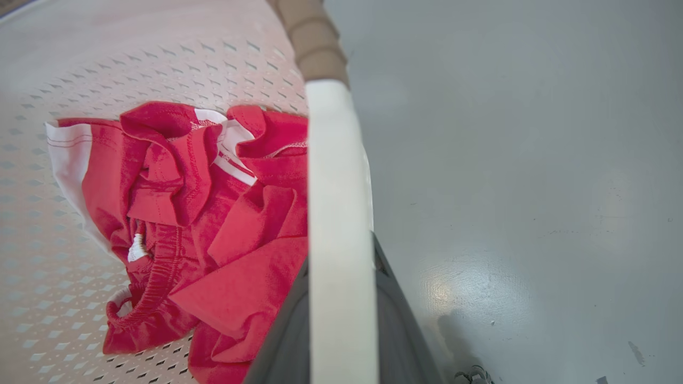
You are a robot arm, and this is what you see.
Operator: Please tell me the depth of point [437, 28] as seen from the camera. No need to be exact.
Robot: ~32 cm
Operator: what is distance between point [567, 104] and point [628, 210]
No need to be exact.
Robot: ~14 cm
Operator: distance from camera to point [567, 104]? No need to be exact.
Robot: ~29 cm
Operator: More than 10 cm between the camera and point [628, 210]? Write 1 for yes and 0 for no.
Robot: 1
